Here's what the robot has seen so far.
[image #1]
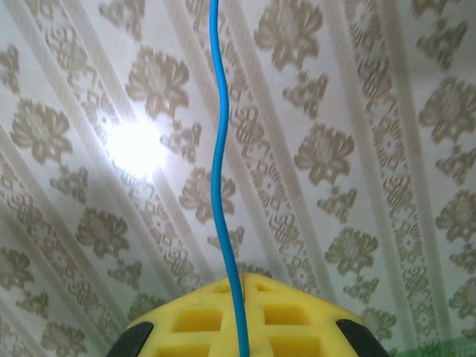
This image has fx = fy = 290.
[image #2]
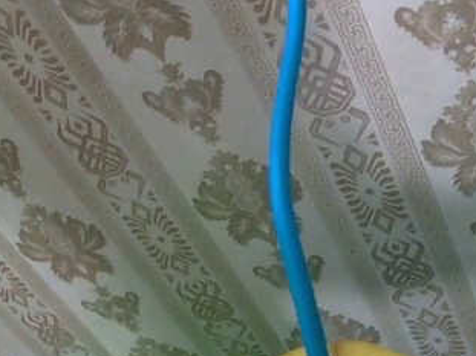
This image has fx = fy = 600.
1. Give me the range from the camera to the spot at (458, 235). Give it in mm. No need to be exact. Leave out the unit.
333
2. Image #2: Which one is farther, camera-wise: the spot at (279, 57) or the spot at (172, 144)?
spot at (172, 144)
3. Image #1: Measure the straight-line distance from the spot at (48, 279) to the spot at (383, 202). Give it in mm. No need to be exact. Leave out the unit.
437
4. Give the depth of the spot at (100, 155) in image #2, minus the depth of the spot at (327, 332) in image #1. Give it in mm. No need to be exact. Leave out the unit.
299
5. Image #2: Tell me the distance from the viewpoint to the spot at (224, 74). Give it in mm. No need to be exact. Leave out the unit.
305
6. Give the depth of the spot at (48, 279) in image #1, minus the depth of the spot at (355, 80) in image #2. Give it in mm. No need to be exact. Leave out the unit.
90
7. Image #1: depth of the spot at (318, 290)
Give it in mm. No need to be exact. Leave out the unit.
387
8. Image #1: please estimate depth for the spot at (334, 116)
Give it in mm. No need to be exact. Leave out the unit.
310
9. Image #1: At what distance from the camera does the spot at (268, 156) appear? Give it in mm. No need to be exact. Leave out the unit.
325
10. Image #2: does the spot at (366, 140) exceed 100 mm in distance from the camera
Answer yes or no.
yes
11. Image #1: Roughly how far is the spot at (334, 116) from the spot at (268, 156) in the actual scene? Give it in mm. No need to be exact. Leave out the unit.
83
